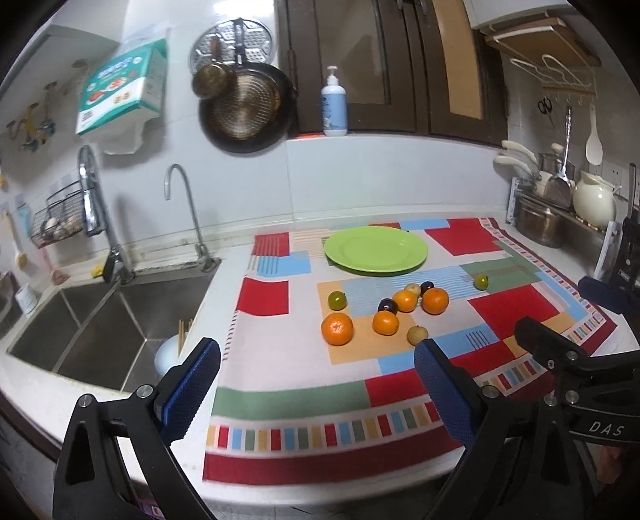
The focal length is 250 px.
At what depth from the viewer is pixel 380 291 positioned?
1.309 ft

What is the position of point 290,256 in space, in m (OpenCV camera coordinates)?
(-0.059, -0.034, 0.535)

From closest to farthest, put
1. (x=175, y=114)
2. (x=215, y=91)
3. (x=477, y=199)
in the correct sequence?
(x=215, y=91), (x=175, y=114), (x=477, y=199)

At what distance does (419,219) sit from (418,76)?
0.43 metres

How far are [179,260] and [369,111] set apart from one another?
25.62 inches

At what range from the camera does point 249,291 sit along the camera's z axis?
1.340 feet

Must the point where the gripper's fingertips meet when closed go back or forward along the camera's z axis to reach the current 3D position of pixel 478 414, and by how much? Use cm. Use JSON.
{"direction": "back", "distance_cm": 7.6}

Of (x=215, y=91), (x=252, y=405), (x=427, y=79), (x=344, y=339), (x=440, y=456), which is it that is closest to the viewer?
(x=440, y=456)

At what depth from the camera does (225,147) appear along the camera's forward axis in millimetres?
491

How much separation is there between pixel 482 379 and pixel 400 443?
0.13m

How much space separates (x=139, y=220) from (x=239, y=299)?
464mm

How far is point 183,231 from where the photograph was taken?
1.956 ft

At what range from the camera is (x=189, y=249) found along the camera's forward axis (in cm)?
60.3

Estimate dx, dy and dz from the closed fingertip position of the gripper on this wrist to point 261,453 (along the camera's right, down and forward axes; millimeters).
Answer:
(-53, 138, 53)

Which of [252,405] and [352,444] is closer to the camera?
[352,444]

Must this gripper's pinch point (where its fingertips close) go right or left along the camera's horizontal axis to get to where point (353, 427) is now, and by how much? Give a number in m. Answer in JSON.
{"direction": "right", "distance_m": 0.035}

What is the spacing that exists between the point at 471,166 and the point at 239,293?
709 millimetres

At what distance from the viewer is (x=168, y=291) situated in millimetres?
535

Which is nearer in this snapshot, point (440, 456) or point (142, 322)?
point (440, 456)

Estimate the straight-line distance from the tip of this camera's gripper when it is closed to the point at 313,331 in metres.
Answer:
0.21

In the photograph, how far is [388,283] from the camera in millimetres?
417

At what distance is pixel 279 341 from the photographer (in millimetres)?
317

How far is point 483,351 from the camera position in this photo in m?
0.26

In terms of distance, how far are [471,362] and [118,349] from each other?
30.32 inches

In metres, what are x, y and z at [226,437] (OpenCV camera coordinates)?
(-0.091, 0.166, 0.194)

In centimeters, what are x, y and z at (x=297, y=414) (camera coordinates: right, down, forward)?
(-2.1, 14.8, 22.4)

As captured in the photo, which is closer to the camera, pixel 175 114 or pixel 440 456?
pixel 440 456
